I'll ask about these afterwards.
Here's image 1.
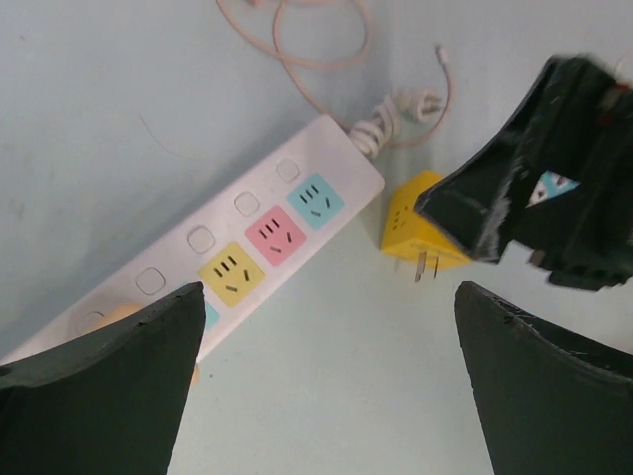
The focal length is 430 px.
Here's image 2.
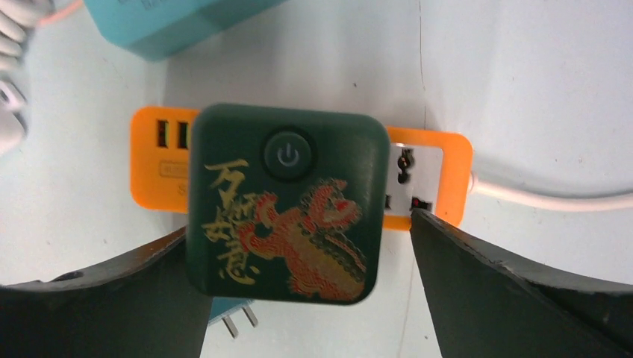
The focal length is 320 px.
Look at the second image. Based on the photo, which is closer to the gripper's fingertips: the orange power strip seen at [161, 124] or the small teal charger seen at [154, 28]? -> the orange power strip
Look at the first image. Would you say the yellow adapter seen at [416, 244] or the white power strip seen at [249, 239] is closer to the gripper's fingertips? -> the white power strip
